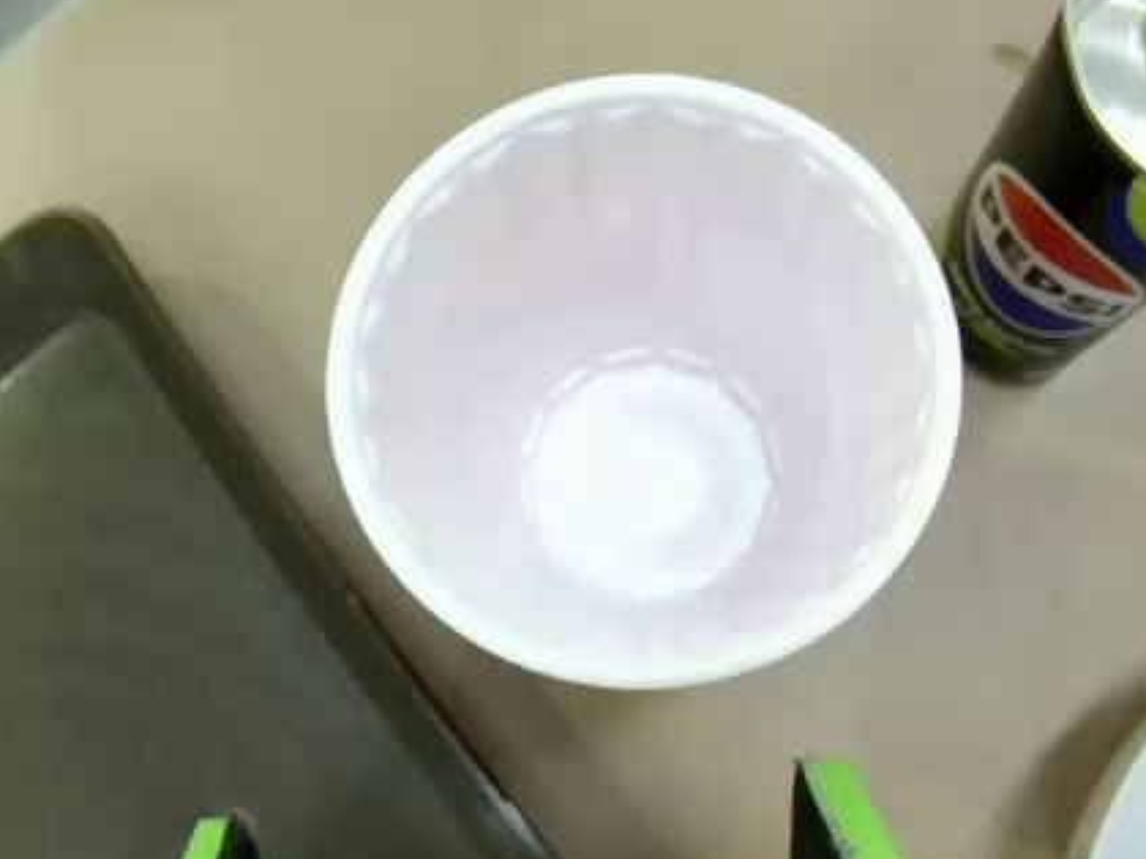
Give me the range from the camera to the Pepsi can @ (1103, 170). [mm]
I'd say 136 millimeters.
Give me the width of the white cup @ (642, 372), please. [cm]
Something like 9.7 centimeters.
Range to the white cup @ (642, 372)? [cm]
25.1 centimeters.
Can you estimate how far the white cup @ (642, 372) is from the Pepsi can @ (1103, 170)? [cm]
That's roughly 13.3 centimeters.
